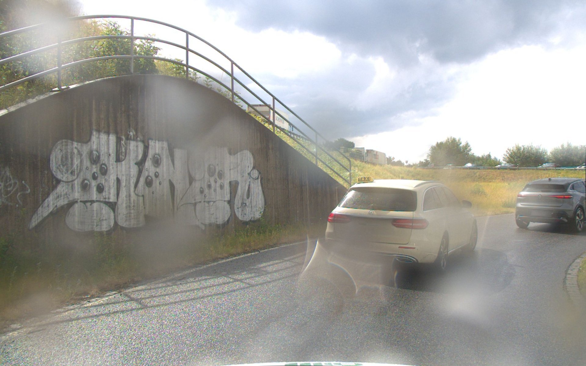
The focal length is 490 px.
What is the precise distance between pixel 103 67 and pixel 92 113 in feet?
6.63

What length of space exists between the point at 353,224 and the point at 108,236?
4722mm

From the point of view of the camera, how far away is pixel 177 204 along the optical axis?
11395 millimetres

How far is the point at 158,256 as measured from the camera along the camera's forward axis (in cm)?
887

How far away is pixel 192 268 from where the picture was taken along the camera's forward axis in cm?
814

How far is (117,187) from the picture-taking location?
9781 mm

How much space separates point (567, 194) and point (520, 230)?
160cm

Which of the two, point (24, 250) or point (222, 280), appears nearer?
point (222, 280)

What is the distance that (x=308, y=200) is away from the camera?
16.0 m

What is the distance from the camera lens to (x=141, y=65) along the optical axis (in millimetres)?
11274

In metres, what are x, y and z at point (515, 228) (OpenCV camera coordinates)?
(6.64, 1.42, 15.06)

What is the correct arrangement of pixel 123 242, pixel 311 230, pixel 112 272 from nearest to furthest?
pixel 112 272, pixel 123 242, pixel 311 230

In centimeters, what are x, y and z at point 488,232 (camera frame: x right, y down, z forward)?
(546, 144, 1414)

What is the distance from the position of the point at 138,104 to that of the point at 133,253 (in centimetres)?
304

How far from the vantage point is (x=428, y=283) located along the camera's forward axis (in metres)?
7.31

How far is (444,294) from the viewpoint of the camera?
7192 mm

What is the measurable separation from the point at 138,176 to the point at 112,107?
1.47 meters

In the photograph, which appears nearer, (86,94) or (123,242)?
(86,94)

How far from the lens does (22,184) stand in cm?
780

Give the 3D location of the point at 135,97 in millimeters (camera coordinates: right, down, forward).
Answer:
(-3385, -1639, 10269)

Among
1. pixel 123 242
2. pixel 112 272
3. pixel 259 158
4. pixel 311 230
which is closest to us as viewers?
pixel 112 272

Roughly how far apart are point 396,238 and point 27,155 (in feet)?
19.5

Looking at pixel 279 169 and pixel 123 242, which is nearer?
pixel 123 242
